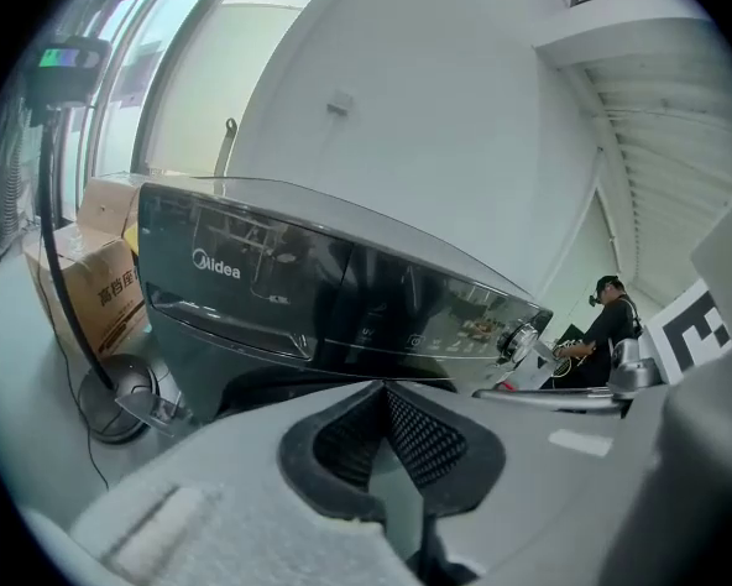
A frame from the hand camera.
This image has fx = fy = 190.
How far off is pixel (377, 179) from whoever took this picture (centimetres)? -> Estimated at 74.2 centimetres.
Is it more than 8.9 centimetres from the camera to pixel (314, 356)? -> yes
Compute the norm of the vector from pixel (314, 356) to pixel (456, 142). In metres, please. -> roughly 1.048 metres
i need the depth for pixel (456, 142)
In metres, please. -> Approximately 0.686 metres.
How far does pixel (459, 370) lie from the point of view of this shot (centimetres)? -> 22.3 centimetres or so.
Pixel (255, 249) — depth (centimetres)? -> 12.4 centimetres from the camera.
